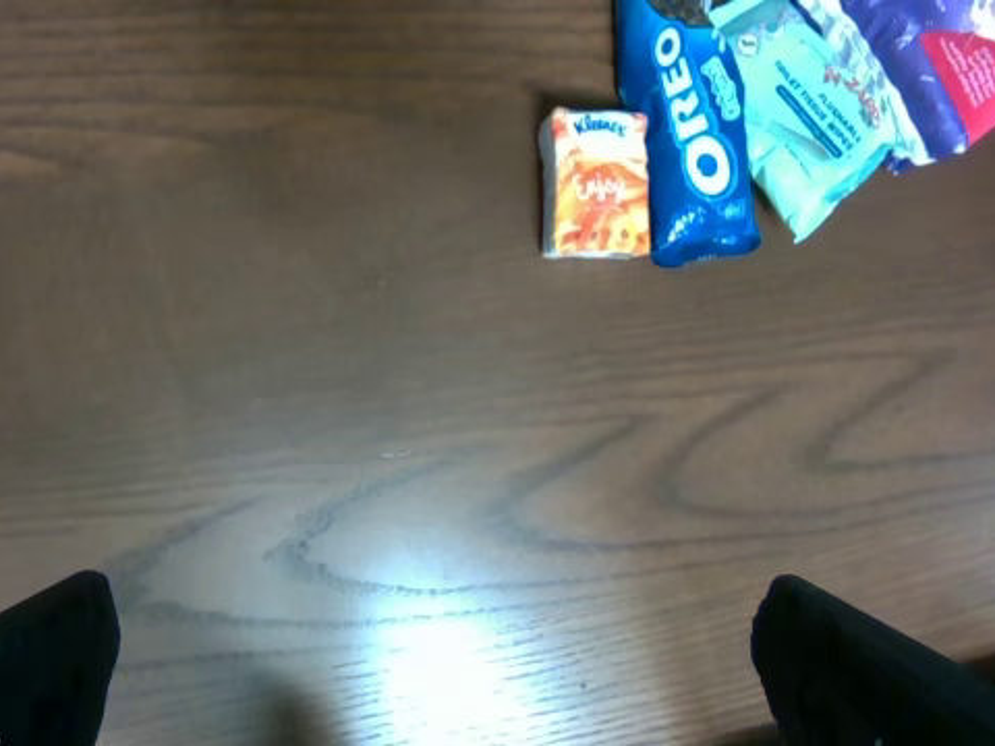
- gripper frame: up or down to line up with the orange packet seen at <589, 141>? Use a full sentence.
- In the gripper's own frame, the vertical direction toward the orange packet seen at <589, 141> is up.
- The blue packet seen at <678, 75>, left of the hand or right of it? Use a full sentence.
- In the photo, the blue packet seen at <678, 75> is found to the right of the gripper.
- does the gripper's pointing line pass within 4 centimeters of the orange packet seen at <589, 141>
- no
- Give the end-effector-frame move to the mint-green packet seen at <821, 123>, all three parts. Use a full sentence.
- Expressed in the hand's own frame, the displacement to the mint-green packet seen at <821, 123> is 20.2 centimeters right, 3.7 centimeters up and 29.8 centimeters forward.
